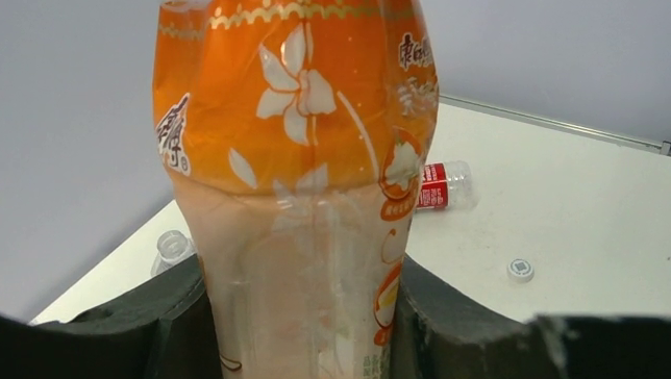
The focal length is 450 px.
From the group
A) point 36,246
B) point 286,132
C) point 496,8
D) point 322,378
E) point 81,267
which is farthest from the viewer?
point 496,8

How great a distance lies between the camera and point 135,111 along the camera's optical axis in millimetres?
666

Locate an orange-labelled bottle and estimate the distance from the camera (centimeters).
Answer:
(293, 134), 6.5 centimeters

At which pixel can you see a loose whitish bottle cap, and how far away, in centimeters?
(518, 270), 56.9 centimeters

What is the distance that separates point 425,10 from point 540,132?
0.994 feet

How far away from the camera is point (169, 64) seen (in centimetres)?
7.6

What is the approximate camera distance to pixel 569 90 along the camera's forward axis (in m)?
0.766

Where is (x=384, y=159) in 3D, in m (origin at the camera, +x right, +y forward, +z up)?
(0.008, 0.071, 0.005)

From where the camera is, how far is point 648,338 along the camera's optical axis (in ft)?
0.108

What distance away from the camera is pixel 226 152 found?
6.7 cm

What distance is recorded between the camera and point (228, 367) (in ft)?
0.295

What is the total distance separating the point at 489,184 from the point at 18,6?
65.4 cm

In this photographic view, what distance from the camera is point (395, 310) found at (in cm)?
8.8

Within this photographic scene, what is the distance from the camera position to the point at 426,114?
7.9 cm

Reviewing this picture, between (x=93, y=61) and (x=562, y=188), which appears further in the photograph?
(x=562, y=188)

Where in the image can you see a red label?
(441, 186)

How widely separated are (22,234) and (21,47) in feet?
0.803

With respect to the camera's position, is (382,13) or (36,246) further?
(36,246)

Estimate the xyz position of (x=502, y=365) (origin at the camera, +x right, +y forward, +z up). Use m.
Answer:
(0.016, 0.042, -0.016)

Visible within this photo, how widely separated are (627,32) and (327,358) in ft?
2.512
